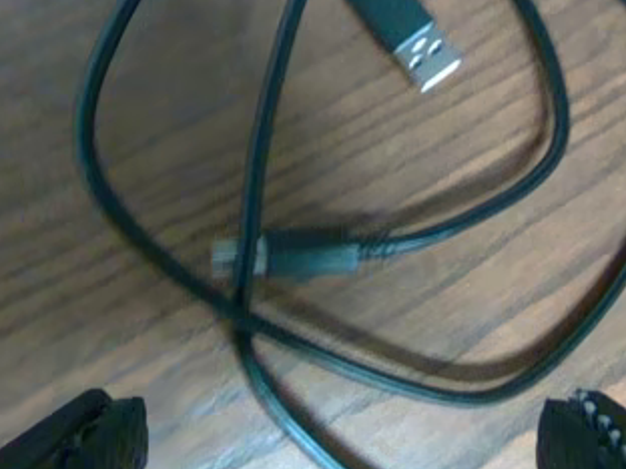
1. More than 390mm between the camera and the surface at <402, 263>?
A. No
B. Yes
A. No
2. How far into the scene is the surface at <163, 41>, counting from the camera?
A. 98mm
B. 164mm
B. 164mm
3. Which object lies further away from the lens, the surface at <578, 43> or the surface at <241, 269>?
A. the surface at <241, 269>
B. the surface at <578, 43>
B. the surface at <578, 43>
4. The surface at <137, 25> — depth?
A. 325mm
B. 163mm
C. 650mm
B. 163mm
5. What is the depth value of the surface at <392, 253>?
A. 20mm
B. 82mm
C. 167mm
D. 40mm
C. 167mm
